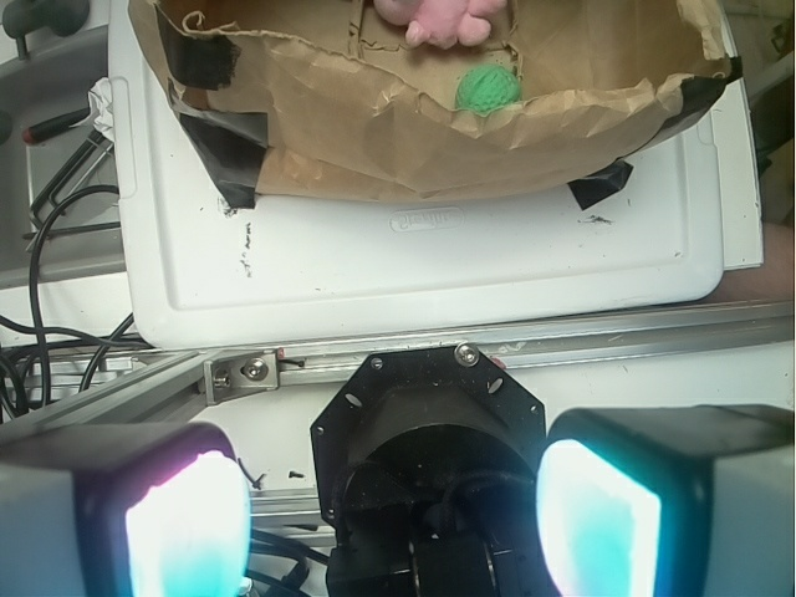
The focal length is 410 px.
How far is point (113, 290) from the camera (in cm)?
29.4
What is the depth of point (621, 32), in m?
0.25
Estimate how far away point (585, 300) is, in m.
0.28
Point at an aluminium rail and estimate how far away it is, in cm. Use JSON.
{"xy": [597, 337], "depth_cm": 27.8}
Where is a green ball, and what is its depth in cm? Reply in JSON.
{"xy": [486, 91], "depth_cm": 24.1}
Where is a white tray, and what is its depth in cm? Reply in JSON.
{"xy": [437, 268], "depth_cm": 28.0}
